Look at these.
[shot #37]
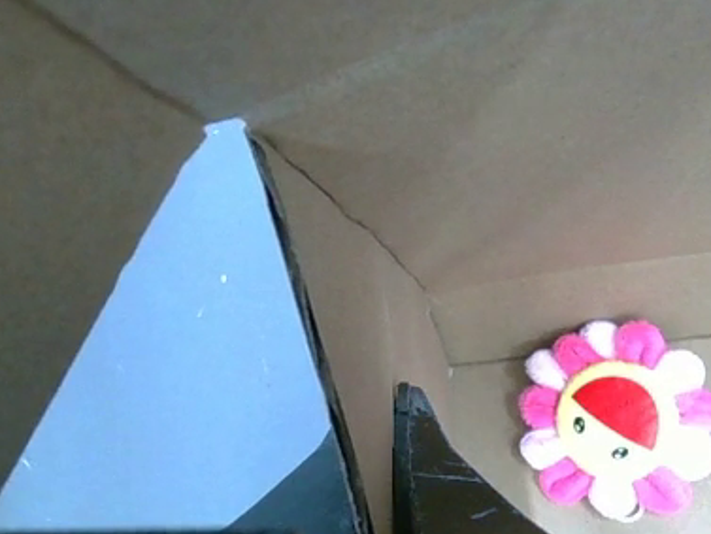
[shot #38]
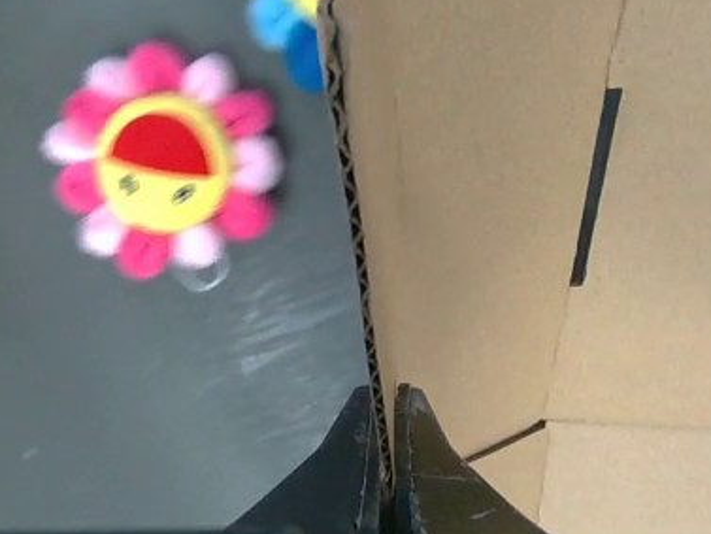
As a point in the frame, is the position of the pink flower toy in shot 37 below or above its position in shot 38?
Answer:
Below.
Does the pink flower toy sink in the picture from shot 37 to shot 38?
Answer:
No.
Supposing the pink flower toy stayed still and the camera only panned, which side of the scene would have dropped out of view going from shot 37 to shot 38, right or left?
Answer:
Left.
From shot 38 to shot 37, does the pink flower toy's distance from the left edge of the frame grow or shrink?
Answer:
Grow.
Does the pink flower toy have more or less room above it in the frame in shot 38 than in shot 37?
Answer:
Less.
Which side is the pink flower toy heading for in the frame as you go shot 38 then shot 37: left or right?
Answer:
Right.
